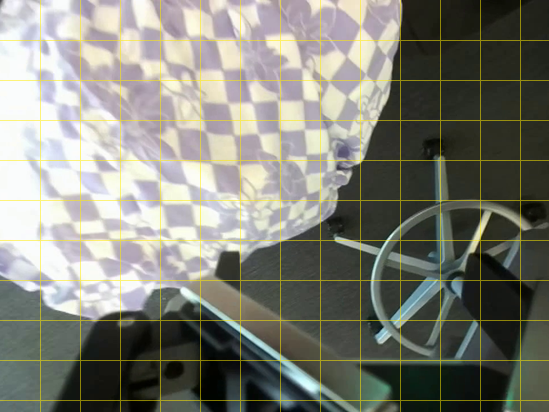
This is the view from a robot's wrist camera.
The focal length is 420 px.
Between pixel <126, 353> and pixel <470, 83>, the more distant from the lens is pixel <470, 83>.
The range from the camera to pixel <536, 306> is 0.11 m.
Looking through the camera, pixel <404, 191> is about 1.43 m away.
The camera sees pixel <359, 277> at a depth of 1.52 m.
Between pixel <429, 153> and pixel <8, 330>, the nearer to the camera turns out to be pixel <429, 153>.
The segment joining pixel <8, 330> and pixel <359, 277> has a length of 1.44 m.
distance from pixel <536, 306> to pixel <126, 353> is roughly 0.10 m
